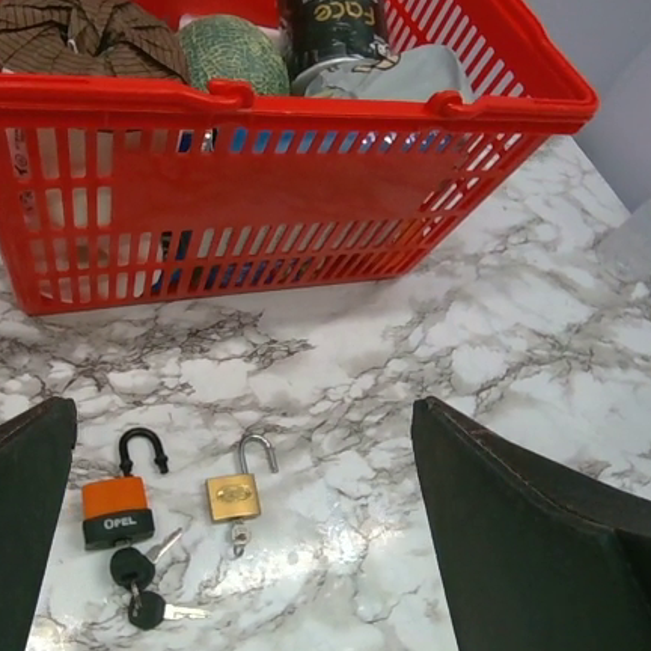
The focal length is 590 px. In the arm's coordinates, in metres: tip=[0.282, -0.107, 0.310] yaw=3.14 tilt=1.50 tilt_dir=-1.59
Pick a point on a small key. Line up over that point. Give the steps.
Small key: pixel (148, 608)
Where the gripper would land: (137, 619)
Offset right in the picture ≈ 0.007 m
Offset up in the picture ≈ 0.007 m
Picture right, in the arm's axes = (cos(yaw), sin(yaw)) = (cos(3.14), sin(3.14)) = (-1.000, 0.002)
Picture up, in the arm's axes = (-sin(yaw), cos(yaw)) = (-0.002, -1.000)
Move = offset right × picture right + offset up × picture up = 0.007 × (-1.000, 0.002) + 0.007 × (-0.002, -1.000) = (-0.007, -0.007) m
Goal = tip + move = (0.282, -0.107) + (-0.007, -0.007) = (0.275, -0.114) m
Length of the move = √((-0.007)² + (-0.007)²) = 0.010 m
Lined up to begin with (within 0.02 m)? 0.010 < 0.02, so yes
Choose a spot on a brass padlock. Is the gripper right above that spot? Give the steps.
Brass padlock: pixel (235, 501)
Where the gripper would land: (137, 619)
Offset right in the picture ≈ 0.061 m
Offset up in the picture ≈ 0.082 m
Picture right, in the arm's axes = (cos(yaw), sin(yaw)) = (cos(3.14), sin(3.14)) = (-1.000, 0.002)
Picture up, in the arm's axes = (-sin(yaw), cos(yaw)) = (-0.002, -1.000)
Move = offset right × picture right + offset up × picture up = 0.061 × (-1.000, 0.002) + 0.082 × (-0.002, -1.000) = (-0.061, -0.082) m
Goal = tip + move = (0.282, -0.107) + (-0.061, -0.082) = (0.221, -0.189) m
Length of the move = √((-0.061)² + (-0.082)²) = 0.102 m
Lined up (within 0.02 m)? 0.102 ≥ 0.02, so no
